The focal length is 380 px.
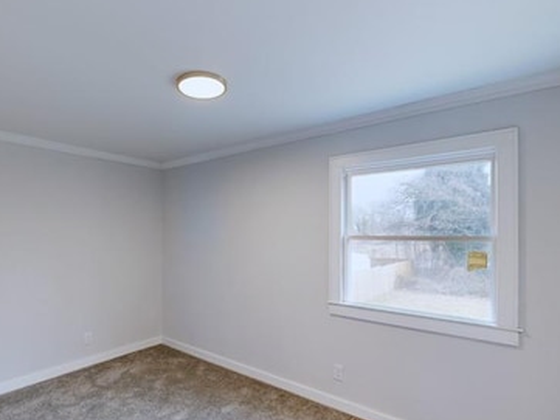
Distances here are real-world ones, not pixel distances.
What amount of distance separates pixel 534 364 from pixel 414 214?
109cm

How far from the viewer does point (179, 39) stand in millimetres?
1715

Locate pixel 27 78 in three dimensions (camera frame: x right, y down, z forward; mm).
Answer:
(-1423, -736, 2014)

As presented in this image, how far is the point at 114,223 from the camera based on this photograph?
12.5ft

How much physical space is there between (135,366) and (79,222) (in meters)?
1.52

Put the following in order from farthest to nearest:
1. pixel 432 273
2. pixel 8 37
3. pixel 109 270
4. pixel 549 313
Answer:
pixel 109 270, pixel 432 273, pixel 549 313, pixel 8 37

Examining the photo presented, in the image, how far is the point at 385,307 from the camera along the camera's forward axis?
9.16 ft

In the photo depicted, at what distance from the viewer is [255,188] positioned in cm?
355

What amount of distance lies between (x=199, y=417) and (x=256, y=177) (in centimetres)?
206

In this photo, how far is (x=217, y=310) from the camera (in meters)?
3.77

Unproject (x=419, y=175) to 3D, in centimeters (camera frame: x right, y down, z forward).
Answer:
(93, -22, 276)

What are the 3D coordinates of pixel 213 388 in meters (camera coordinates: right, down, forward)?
(-0.59, 1.55, 3.17)

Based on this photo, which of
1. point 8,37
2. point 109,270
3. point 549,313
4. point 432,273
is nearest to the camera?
point 8,37

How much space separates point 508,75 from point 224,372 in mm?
3145

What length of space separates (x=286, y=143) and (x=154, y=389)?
240 cm

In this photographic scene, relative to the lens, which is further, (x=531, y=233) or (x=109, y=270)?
(x=109, y=270)

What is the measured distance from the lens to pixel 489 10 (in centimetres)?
167

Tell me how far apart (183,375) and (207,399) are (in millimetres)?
523

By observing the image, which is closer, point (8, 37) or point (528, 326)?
point (8, 37)

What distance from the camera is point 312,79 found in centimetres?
223

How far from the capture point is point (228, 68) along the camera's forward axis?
6.67 feet

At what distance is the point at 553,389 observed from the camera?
221 cm

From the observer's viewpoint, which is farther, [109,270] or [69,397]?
[109,270]
